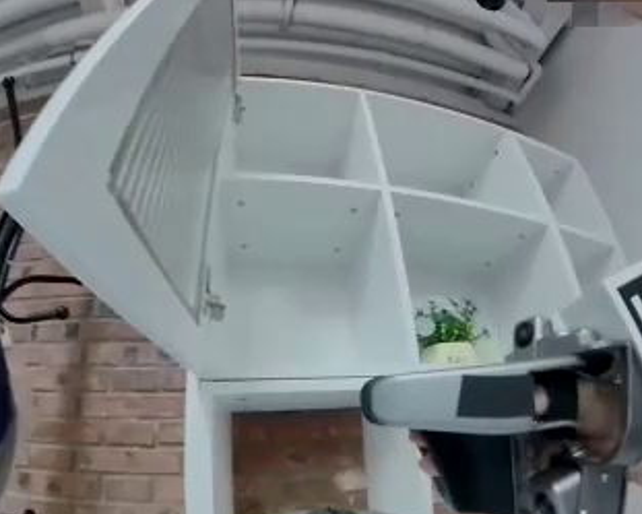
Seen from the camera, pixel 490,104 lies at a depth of 159.9 centimetres.
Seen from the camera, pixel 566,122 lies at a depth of 123.0 centimetres.
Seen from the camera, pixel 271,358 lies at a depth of 59.4 centimetres.
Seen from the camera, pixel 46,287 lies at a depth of 67.4 centimetres.
